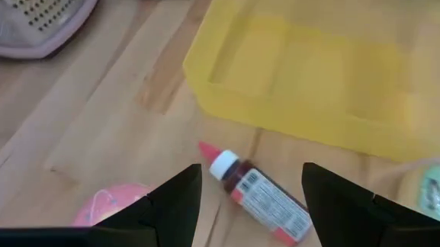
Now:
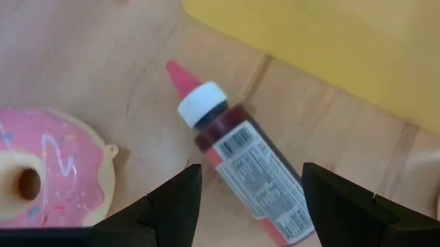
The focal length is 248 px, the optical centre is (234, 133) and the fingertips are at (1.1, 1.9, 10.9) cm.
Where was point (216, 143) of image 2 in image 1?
[238, 185]
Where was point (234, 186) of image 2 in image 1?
[253, 210]
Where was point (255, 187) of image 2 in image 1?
[266, 207]
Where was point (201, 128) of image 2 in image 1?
[226, 179]
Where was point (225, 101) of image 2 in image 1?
[238, 160]
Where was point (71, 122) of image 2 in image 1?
[145, 187]
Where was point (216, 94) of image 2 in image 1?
[231, 156]
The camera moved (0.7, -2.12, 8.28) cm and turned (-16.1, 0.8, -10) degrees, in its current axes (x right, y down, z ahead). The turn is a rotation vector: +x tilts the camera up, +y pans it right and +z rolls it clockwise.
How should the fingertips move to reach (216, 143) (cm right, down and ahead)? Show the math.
In image 1: (238, 185)
Lens distortion: small
With the camera's turn undone = (238, 185) rotated by (16.1, -0.8, 10) degrees = (232, 114)
Disparity in y = 114 - 143 = -29 px
Pixels from centre = 114 - 133 = -19 px
Depth = (focal length * move down - pixels from centre * move ahead) / disparity = (248 * (-2.12) - (-19) * 8.28) / (-29) = (-525.76 - (-157.32)) / (-29) = -368.44 / (-29) = 12.7 cm
Right of the camera = (x - centre x) * depth / focal length = (216 - 234) * 12.7 / 248 = -0.9 cm
Down from the camera = (y - centre y) * depth / focal length = (143 - 133) * 12.7 / 248 = 0.5 cm
From the fingertips = (right, down, depth) - fingertips = (-0.9, 0.5, 12.7) - (1.1, 1.9, 10.9) = (-2.0, -1.4, 1.8) cm
Between the fingers? no
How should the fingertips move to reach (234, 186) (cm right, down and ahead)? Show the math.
In image 1: (253, 210)
Lens distortion: small
With the camera's turn undone = (253, 210) rotated by (16.1, -0.8, 10) degrees = (242, 140)
Disparity in y = 140 - 186 = -46 px
Pixels from centre = 140 - 133 = 7 px
Depth = (focal length * move down - pixels from centre * move ahead) / disparity = (248 * (-2.12) - 7 * 8.28) / (-46) = (-525.76 - 57.96) / (-46) = -583.72 / (-46) = 12.7 cm
Right of the camera = (x - centre x) * depth / focal length = (234 - 234) * 12.7 / 248 = 0.0 cm
Down from the camera = (y - centre y) * depth / focal length = (186 - 133) * 12.7 / 248 = 2.7 cm
From the fingertips = (right, down, depth) - fingertips = (0.0, 2.7, 12.7) - (1.1, 1.9, 10.9) = (-1.1, 0.8, 1.8) cm
Between the fingers? maybe
